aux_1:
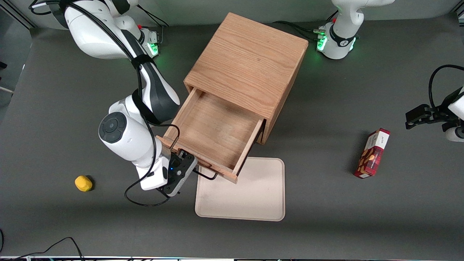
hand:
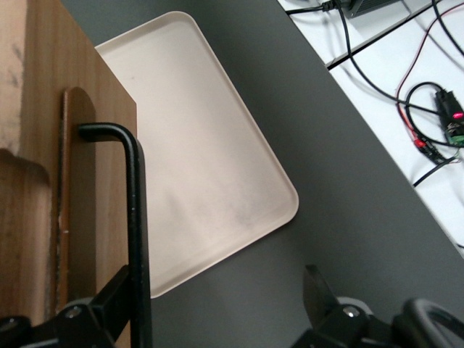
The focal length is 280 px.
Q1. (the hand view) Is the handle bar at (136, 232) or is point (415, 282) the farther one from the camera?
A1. Point (415, 282).

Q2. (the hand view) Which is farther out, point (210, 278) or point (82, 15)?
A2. Point (82, 15).

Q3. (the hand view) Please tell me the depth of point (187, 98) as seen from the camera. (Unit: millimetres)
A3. 429 millimetres.

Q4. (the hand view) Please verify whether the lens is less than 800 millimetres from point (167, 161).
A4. Yes.

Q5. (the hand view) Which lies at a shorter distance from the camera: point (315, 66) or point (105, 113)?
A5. Point (105, 113).

